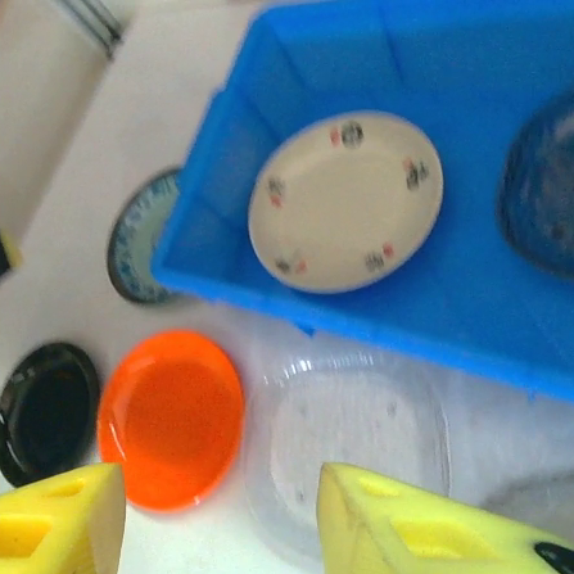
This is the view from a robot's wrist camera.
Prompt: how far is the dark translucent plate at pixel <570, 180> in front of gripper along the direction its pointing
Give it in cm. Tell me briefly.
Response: About 26.2 cm, forward only.

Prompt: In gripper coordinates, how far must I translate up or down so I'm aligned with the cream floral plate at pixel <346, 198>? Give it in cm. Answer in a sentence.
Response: The gripper's vertical error to the cream floral plate at pixel <346, 198>, expressed in its own frame, is 3.0 cm down.

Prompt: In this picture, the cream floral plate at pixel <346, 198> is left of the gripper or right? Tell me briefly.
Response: Right for the cream floral plate at pixel <346, 198>.

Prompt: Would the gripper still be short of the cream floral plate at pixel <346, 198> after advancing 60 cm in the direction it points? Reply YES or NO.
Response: NO

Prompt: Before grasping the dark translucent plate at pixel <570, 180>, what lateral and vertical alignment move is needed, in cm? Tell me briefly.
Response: 22.8 cm right and 0.0 cm up, then it's aligned.

